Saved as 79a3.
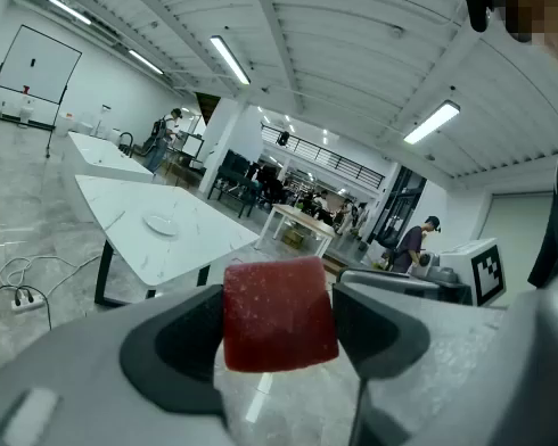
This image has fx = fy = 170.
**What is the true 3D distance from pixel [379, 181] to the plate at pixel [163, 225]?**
6.45 meters

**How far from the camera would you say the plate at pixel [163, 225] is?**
0.58 meters

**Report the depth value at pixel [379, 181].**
5.44 meters

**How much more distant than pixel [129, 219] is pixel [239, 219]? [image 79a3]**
3.22 meters

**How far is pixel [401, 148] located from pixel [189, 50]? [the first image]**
5.34 meters

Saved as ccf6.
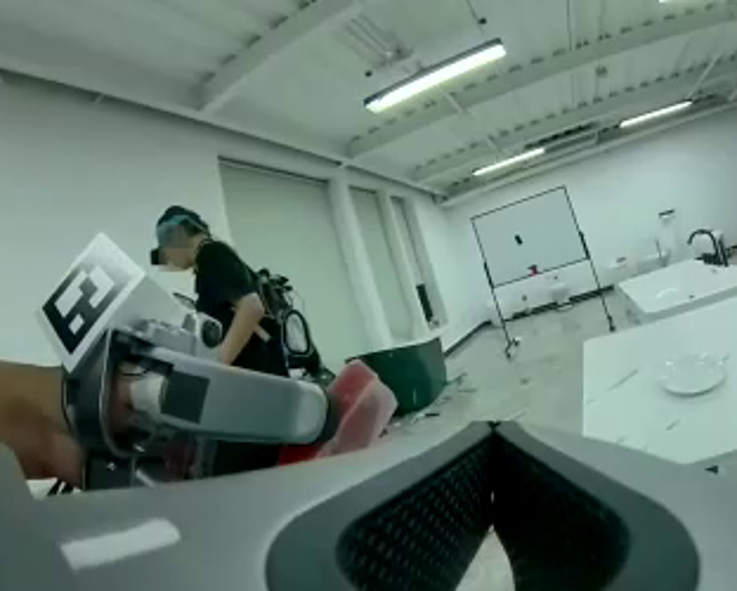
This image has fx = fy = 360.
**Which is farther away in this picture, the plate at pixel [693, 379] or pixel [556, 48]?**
pixel [556, 48]

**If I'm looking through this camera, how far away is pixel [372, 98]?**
2.80 meters

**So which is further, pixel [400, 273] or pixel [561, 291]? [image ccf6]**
pixel [400, 273]

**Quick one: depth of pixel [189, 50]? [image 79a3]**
2.50 meters

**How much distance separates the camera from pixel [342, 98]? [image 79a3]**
2.50 meters

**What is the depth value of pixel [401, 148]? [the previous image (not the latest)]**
3.03 meters

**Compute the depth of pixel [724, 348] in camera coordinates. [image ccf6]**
0.49 meters

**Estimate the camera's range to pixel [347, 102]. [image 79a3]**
2.55 meters

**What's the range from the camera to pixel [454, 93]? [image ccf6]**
3.52 meters

